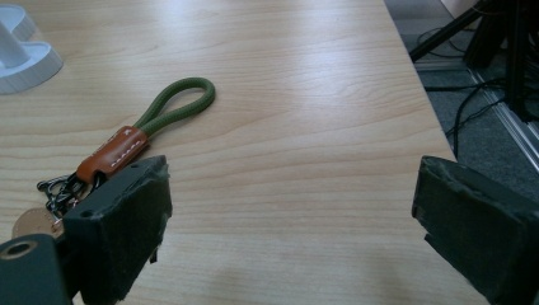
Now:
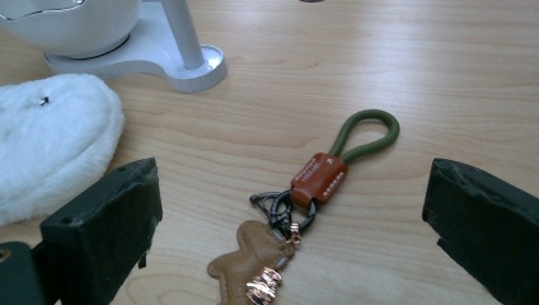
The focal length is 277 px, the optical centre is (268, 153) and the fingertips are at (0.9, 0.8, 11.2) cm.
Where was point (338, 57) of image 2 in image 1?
[179, 38]
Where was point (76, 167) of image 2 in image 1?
out of view
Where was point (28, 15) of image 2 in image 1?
out of view
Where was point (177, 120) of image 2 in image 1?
out of view
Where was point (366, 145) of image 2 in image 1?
[172, 112]
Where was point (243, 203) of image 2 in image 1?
[35, 193]
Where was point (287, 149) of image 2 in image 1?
[101, 130]
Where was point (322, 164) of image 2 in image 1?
[117, 136]
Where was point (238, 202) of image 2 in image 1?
[29, 193]
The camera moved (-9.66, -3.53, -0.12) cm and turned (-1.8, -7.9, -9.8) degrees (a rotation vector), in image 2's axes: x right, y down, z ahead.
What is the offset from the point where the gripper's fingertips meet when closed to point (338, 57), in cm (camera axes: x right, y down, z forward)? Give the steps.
In image 1: (179, 38)
Lens distortion: small
Without the rotation = (179, 38) rotated by (1.8, 7.9, 9.8) degrees = (239, 21)
Shift in x = 239 - 338 = -99 px
Pixels from centre = 239 - 268 = -29 px
Depth = (focal length · move right - pixels from centre · move ahead) / shift = (277 · (-9.66) - (-29) · (-0.12)) / (-99) = (-2675.82 - 3.48) / (-99) = -2679.3 / (-99) = 27.1 cm
Right of the camera = (x - centre x) · depth / focal length = (338 - 268) · 27.1 / 277 = 6.8 cm
Down from the camera = (y - centre y) · depth / focal length = (57 - 153) · 27.1 / 277 = -9.4 cm
Offset = (right, down, depth) - fingertips = (6.8, -9.4, 27.1) - (0.9, 0.8, 11.2) = (5.9, -10.2, 15.9) cm
If I closed now, would that point be between the fingertips? no
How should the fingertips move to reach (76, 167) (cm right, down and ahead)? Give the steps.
In image 1: out of view, so can't triangulate
Depth by eye ≈ 17.1 cm
Right of the camera = (x - centre x) · depth / focal length = (76 - 268) · 17.1 / 277 = -11.9 cm
Down from the camera = (y - centre y) · depth / focal length = (167 - 153) · 17.1 / 277 = 0.9 cm
Offset = (right, down, depth) - fingertips = (-11.9, 0.9, 17.1) - (0.9, 0.8, 11.2) = (-12.8, 0.1, 5.9) cm
If I closed now, would that point be between the fingertips? no
